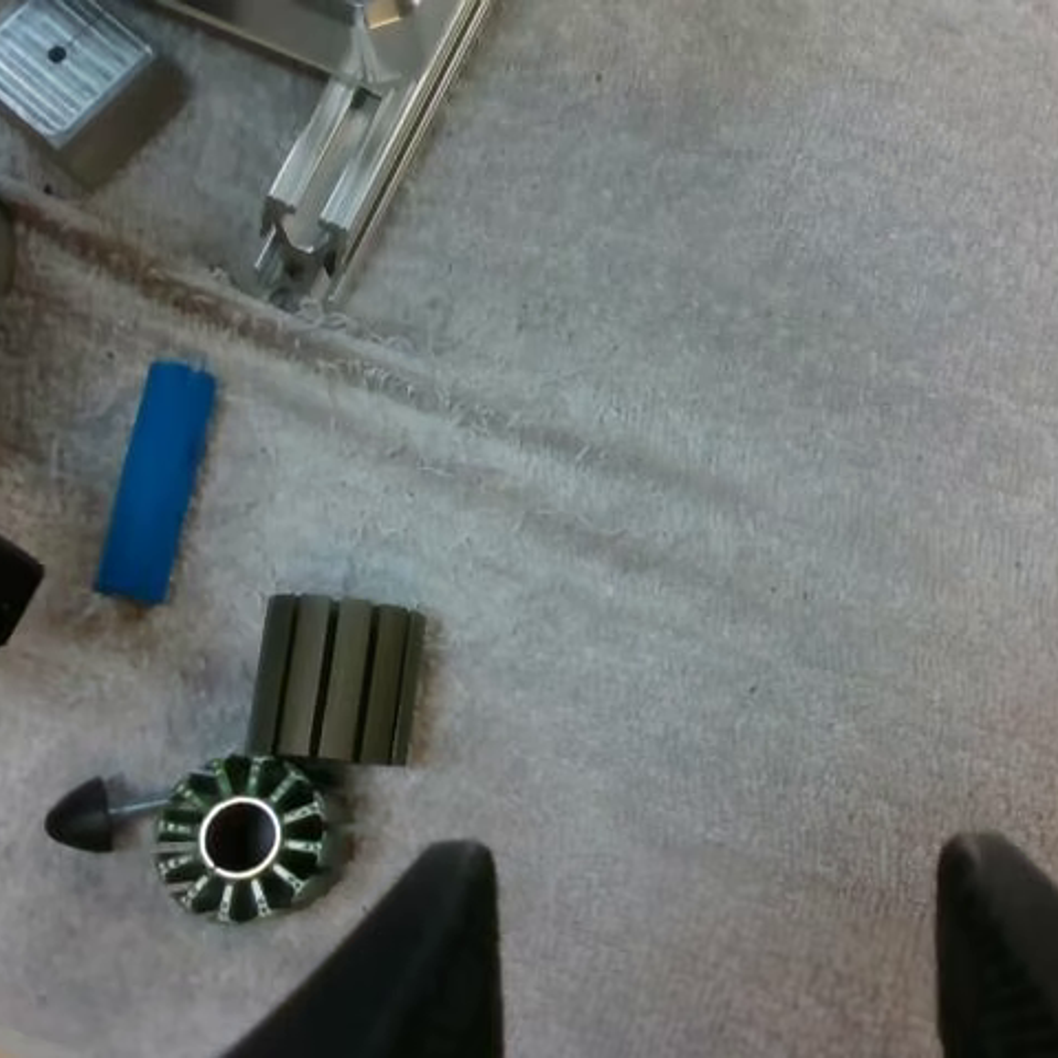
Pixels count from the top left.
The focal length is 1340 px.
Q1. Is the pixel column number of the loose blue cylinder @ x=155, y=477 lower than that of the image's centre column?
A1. Yes

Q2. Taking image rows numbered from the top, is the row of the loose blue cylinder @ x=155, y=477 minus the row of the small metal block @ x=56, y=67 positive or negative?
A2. Positive

